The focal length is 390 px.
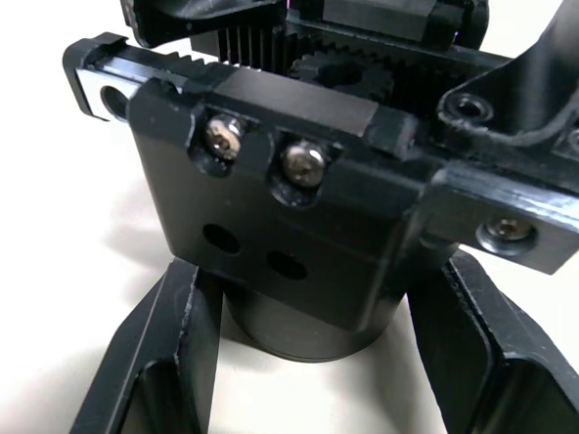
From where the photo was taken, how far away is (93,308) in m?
0.098

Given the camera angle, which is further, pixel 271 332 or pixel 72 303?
pixel 72 303

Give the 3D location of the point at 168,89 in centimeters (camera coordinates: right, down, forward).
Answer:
(-1.7, -1.7, 5.2)

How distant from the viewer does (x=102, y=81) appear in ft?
0.195

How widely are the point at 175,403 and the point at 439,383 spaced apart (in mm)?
47

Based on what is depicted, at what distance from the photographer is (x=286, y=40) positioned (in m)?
0.067

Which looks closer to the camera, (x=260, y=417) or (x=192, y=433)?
(x=192, y=433)

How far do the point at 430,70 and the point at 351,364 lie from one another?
0.066m

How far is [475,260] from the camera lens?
0.236 feet

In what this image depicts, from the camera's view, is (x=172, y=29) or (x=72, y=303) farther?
(x=72, y=303)

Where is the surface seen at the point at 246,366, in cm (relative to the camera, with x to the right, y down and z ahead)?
(-1.0, 3.5, 9.1)

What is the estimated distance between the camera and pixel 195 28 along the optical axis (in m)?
0.066

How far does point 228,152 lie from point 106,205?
8.5cm

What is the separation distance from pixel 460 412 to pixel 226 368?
0.166ft

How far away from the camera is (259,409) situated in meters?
0.086

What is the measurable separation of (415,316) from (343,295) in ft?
0.108

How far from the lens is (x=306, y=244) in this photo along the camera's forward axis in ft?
0.166

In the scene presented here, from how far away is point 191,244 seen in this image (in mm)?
58

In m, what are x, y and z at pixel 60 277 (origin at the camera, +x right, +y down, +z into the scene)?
(-0.063, 0.016, 0.103)

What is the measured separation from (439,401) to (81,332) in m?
0.083

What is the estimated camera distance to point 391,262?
50 mm
